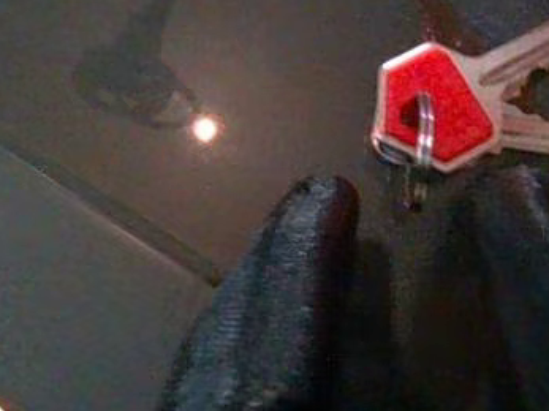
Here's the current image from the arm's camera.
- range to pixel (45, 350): 11.9 cm.
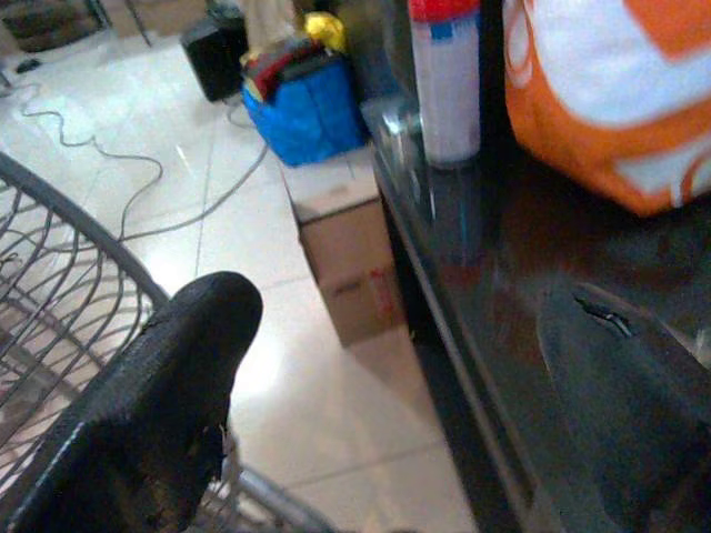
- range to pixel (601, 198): 38.8 cm.
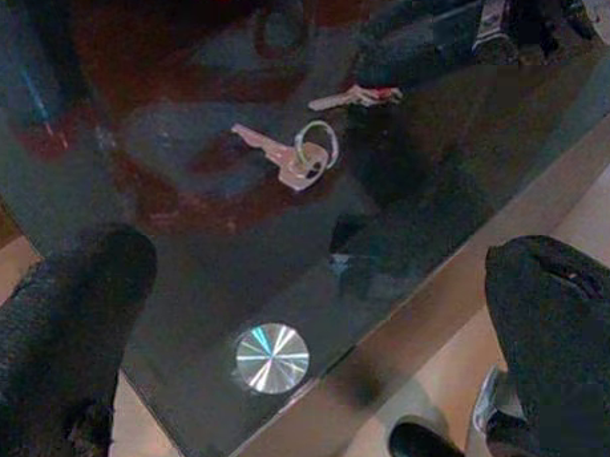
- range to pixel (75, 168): 26.3 cm.
